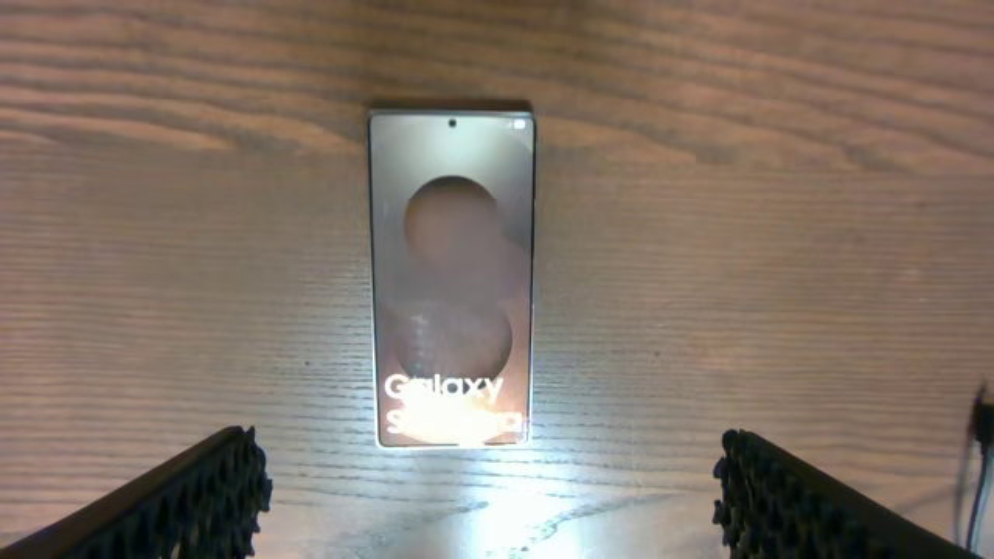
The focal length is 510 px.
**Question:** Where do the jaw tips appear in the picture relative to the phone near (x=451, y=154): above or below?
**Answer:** Below.

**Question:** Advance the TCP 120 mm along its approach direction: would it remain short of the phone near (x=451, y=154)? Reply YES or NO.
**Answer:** YES.

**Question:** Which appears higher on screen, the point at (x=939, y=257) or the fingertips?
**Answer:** The point at (x=939, y=257).

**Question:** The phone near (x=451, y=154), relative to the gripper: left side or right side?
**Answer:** Left.

